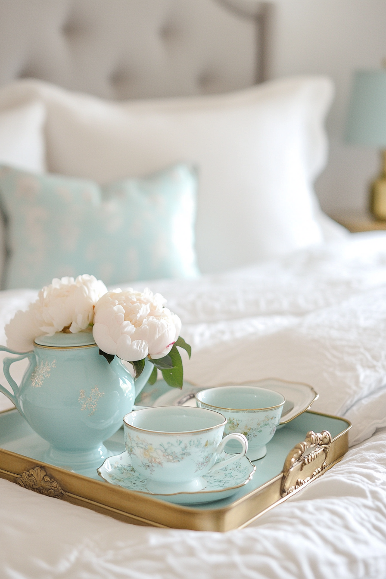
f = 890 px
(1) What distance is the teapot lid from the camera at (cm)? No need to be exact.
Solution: 88
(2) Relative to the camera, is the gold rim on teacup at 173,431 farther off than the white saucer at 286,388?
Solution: no
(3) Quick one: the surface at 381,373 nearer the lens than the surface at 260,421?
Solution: no
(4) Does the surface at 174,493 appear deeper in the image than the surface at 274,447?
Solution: no
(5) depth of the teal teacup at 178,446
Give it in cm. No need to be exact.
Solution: 81
